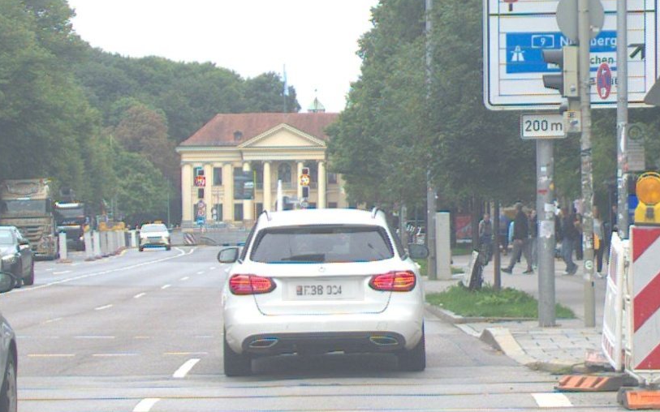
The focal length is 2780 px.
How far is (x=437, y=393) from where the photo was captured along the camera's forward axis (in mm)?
22186

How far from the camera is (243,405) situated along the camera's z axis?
20992 mm

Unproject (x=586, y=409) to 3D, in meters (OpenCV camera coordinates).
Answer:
(1.84, 1.45, 19.89)

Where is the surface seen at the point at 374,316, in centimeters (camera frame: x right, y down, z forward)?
(37, 92, 2322)

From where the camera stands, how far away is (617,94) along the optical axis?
36.5 m

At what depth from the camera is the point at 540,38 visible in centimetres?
3661

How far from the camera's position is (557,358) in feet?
87.8

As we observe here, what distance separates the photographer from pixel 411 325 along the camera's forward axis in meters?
23.2

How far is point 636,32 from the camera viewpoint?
3647cm

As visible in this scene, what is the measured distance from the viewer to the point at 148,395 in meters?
22.6

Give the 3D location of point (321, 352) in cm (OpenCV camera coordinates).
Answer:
(-7, 124, 2354)

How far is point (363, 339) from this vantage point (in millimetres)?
23121
